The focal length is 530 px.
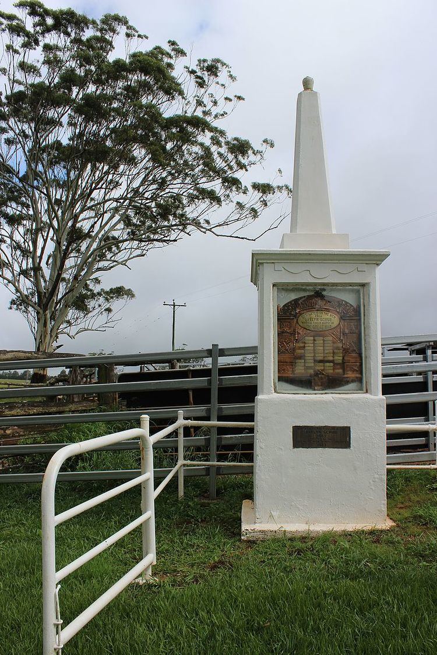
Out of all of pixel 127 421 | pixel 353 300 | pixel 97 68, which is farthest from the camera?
pixel 97 68

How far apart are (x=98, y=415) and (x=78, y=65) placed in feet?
47.2

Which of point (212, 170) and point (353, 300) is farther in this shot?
point (212, 170)

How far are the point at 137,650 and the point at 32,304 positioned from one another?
1678 cm

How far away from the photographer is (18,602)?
3.35 meters

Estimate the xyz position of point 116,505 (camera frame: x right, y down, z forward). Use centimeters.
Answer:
(-111, 193, 571)

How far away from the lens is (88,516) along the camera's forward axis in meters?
5.39

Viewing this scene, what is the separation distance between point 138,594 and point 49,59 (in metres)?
17.3

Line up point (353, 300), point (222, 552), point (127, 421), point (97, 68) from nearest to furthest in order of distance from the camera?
point (222, 552), point (353, 300), point (127, 421), point (97, 68)

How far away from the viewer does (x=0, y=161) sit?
57.6 feet

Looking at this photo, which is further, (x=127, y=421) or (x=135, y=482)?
(x=127, y=421)

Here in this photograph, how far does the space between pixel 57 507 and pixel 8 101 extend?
15234mm

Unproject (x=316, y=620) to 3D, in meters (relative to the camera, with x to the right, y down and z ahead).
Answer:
(0.54, 1.63, 2.92)

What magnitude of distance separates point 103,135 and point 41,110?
2.08m

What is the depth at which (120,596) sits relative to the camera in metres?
3.32

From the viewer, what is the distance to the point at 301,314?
520 centimetres

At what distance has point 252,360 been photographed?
917 centimetres

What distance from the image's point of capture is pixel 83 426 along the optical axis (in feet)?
25.3

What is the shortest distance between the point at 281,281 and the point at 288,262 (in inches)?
7.7

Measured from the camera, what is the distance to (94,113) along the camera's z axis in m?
16.5

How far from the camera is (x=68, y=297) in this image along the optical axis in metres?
18.5

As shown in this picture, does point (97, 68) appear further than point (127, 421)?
Yes

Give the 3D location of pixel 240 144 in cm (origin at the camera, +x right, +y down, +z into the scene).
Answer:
(82, -688, 1983)
